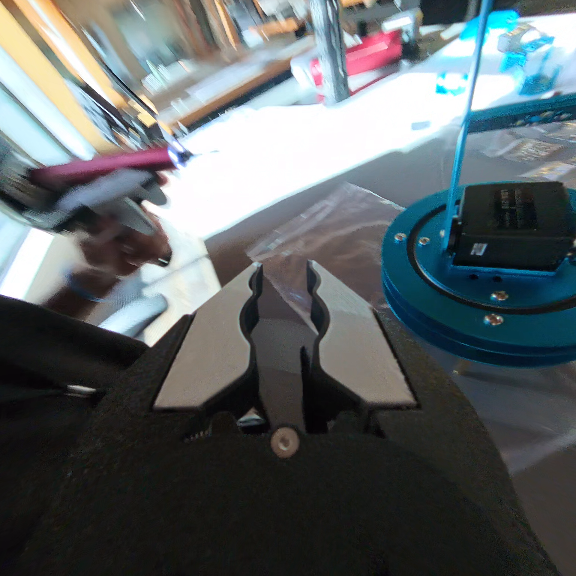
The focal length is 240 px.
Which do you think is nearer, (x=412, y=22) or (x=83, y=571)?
(x=83, y=571)

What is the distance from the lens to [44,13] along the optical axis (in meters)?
3.48

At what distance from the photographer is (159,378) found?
0.07 metres

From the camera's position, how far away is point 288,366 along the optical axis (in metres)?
0.21

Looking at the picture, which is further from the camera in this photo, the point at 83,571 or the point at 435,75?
the point at 435,75

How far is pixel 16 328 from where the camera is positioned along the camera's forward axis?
0.812 feet

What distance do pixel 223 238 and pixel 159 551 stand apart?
1.153 feet

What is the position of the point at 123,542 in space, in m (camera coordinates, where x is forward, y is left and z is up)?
(0.039, 0.027, -0.041)

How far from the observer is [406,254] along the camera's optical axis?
15.2cm

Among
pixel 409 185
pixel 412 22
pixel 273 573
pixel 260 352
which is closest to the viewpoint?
pixel 273 573

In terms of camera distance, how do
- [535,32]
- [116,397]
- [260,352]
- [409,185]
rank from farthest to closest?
[535,32] → [409,185] → [260,352] → [116,397]

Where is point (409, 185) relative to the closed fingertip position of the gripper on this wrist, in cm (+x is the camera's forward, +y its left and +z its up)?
(14.8, -15.2, 11.2)

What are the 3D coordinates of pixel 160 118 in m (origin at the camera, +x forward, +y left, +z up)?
(1.071, 0.564, 0.752)

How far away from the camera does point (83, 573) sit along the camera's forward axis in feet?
0.12

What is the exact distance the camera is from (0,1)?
8.816 feet

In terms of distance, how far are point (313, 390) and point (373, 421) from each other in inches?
5.58

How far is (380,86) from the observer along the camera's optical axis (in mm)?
505

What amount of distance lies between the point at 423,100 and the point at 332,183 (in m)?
0.24

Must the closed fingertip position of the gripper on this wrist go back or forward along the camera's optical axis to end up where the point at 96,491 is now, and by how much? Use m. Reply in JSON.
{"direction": "back", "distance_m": 0.105}

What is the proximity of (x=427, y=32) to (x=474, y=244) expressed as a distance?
825mm

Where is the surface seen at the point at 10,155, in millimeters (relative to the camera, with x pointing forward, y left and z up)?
(215, 247, 118)

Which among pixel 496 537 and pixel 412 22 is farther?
pixel 412 22

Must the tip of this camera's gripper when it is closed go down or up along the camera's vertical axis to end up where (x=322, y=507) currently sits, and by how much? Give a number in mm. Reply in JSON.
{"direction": "down", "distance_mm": 54}

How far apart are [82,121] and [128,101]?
0.72 m

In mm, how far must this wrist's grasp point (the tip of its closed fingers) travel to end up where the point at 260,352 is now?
112

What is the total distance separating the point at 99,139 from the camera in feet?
12.14
